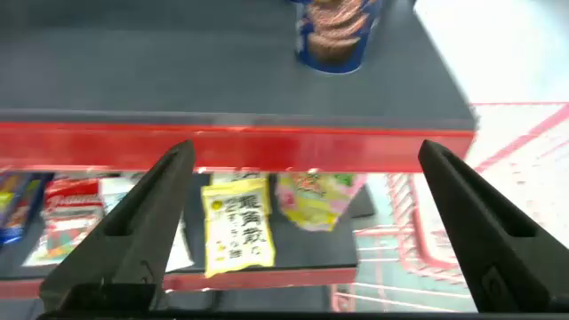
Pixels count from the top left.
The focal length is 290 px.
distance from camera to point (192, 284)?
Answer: 55.0cm
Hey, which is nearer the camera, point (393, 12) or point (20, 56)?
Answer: point (20, 56)
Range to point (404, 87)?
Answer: 25.5cm
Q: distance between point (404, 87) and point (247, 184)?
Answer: 42.6cm
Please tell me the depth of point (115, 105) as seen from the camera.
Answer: 23.9cm
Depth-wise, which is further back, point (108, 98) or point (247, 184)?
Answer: point (247, 184)
